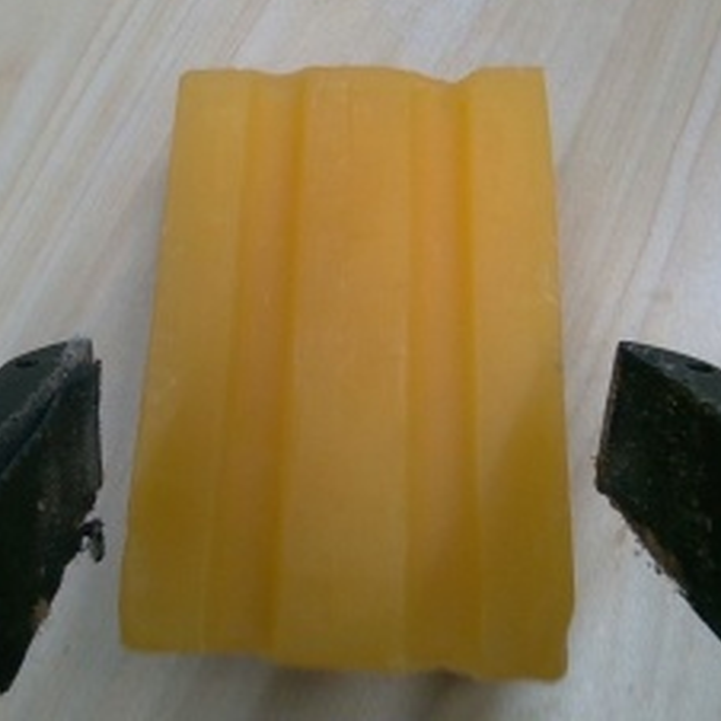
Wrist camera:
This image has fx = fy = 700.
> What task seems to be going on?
Grasping the object between the jaws
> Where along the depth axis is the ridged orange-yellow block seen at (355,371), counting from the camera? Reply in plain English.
The ridged orange-yellow block seen at (355,371) appears at a camera distance of 11.4 centimeters.
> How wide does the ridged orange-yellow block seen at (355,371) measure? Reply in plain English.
The true width of the ridged orange-yellow block seen at (355,371) is 6.8 centimeters.
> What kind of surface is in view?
Pale wood-grain surface
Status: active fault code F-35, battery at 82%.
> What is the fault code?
F-35
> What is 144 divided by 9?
144 divided by 9 is 16.
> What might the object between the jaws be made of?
Soap or wax, by its look
